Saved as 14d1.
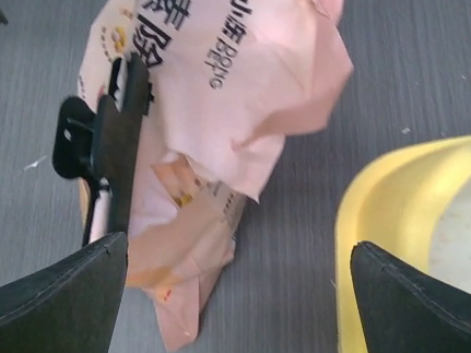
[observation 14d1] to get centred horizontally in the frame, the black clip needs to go right.
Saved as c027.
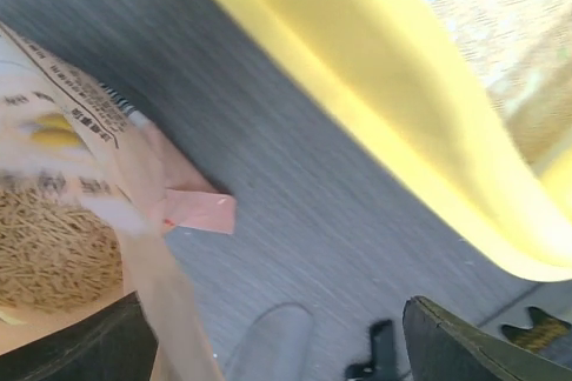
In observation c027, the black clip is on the right.
